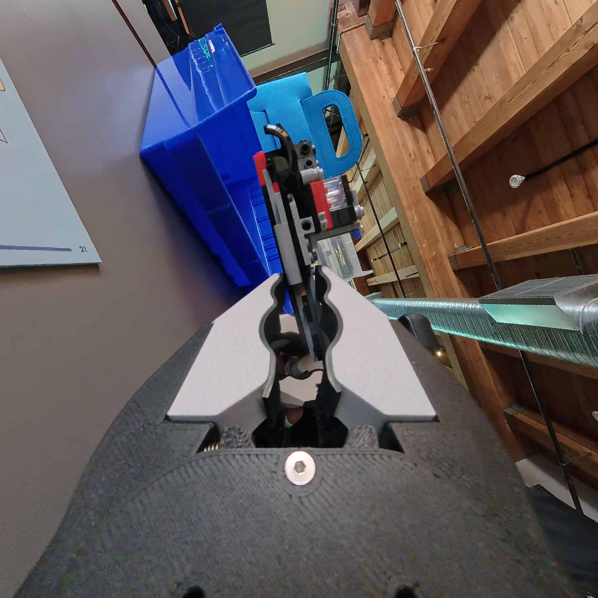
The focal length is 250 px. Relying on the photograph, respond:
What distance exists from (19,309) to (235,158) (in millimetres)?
464

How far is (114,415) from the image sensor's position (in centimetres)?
9.6

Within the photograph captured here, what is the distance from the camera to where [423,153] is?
378.1 centimetres

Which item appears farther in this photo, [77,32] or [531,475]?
[531,475]

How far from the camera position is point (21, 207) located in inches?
3.43

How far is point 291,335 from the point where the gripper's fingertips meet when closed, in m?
0.101

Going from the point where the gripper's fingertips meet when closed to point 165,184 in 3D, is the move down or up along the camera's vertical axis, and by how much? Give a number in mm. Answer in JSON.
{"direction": "up", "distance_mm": 82}

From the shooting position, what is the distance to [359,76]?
3.786 m

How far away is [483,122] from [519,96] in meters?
0.398

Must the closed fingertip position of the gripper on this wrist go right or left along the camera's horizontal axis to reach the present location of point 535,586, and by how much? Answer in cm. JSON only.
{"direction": "right", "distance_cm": 3.6}

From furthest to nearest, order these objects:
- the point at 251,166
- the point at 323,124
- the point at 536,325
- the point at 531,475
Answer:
1. the point at 531,475
2. the point at 536,325
3. the point at 323,124
4. the point at 251,166

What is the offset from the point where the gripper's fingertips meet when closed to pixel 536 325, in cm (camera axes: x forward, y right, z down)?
(174.7, 179.5, 22.0)

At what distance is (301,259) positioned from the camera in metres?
0.136

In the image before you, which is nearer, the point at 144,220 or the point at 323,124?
the point at 144,220

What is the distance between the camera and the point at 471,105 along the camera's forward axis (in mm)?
2869

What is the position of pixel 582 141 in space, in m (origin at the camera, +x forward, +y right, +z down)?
(2.024, 2.287, -1.272)

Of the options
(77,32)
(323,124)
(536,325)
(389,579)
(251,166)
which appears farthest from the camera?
(536,325)

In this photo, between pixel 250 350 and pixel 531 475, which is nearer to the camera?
pixel 250 350

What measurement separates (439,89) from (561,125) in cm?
171.7

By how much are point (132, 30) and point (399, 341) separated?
0.449 m

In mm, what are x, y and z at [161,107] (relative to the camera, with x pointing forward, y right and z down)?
(235, -128, -179)

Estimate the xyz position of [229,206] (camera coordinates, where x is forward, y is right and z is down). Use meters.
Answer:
(0.230, -0.063, -0.085)

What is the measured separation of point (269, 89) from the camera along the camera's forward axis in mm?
567

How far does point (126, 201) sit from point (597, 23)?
9.386 feet

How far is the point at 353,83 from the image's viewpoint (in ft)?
13.060

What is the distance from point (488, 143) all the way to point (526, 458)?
4.392 metres

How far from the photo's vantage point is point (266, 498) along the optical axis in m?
0.046
